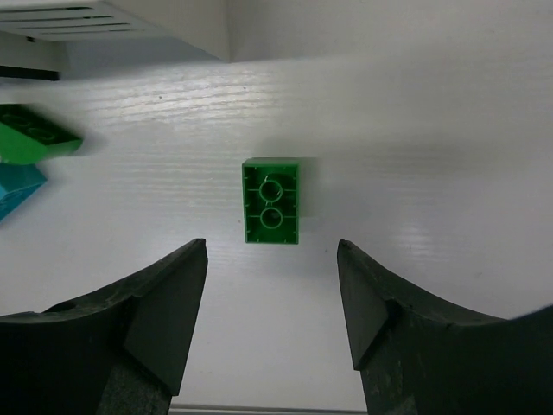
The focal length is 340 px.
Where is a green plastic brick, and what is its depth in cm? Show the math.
Position in the image: (270, 179)
Opposite edges: (270, 158), (270, 243)
Size in the image = 243 - 158 = 85 px
Actual size ≈ 4.9 cm
Depth = focal length × actual size / size in the image = 340 × 4.9 / 85 = 19.6 cm
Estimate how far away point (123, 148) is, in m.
0.214
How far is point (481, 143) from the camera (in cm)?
19.4
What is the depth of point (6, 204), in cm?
21.8
